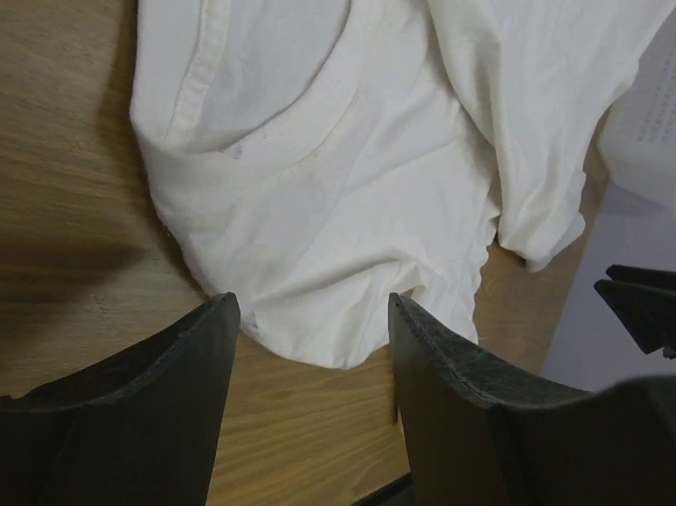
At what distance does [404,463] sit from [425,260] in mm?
204

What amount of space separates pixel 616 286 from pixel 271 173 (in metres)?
0.42

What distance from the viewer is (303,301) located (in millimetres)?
217

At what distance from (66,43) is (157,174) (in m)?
0.04

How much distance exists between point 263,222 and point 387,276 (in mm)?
99

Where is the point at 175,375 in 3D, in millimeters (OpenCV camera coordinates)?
(-33, 25, 92)

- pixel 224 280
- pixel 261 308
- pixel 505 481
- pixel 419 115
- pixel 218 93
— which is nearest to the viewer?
pixel 505 481

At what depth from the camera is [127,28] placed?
129mm

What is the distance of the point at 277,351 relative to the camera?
0.21 metres

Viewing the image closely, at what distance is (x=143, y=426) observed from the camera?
76 mm

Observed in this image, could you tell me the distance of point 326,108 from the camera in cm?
18.9

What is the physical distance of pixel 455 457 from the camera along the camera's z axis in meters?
0.08

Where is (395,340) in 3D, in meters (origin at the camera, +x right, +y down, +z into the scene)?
(0.018, 0.027, 0.142)

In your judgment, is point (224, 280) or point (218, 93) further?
point (224, 280)

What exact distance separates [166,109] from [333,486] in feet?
0.89

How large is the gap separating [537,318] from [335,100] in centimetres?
53.9

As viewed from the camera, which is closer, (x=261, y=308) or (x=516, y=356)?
(x=261, y=308)

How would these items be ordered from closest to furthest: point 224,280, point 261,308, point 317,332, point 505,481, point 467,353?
point 505,481, point 467,353, point 224,280, point 261,308, point 317,332

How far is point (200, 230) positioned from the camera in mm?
164

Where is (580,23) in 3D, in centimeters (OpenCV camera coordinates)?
(22.1, -21.0, 41.5)

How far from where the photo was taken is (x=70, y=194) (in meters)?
0.13

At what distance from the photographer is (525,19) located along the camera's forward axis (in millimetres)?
324

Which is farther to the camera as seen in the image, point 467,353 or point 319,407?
point 319,407
